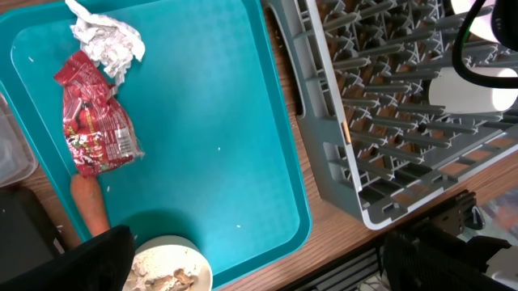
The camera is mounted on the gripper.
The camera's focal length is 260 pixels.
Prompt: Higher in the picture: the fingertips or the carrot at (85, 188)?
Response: the carrot at (85, 188)

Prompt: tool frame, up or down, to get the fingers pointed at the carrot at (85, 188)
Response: down

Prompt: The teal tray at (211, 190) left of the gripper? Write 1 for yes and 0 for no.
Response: 1

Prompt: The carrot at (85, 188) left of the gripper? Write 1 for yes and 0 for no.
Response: 1

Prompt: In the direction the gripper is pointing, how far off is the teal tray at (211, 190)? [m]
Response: 0.238

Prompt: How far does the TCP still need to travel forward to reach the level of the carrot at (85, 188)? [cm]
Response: 17.7

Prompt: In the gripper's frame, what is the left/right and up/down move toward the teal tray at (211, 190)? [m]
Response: left 0.068 and down 0.149

